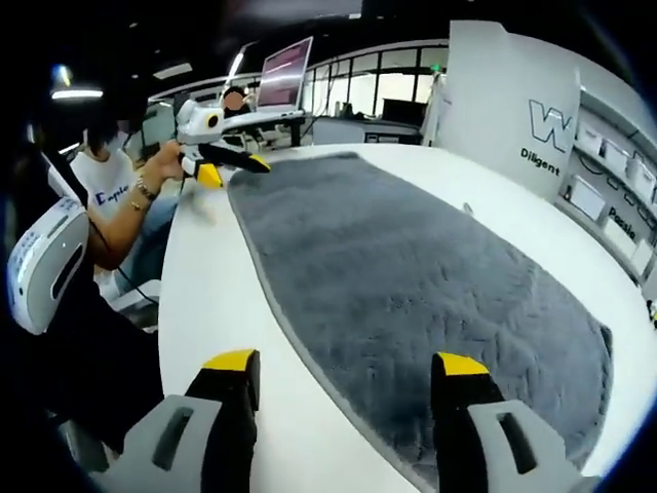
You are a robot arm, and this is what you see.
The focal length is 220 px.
### What's the range from the camera to pixel [482, 234]?
around 28.5 cm

### Say the depth of pixel [362, 69].
around 331.5 cm

### Which is closest to the camera between pixel [425, 81] and pixel [387, 349]?
pixel [387, 349]

### Depth of pixel [169, 273] from the viewer?
around 18.6 cm

### closer one? pixel [191, 330] / pixel [460, 291]
pixel [191, 330]

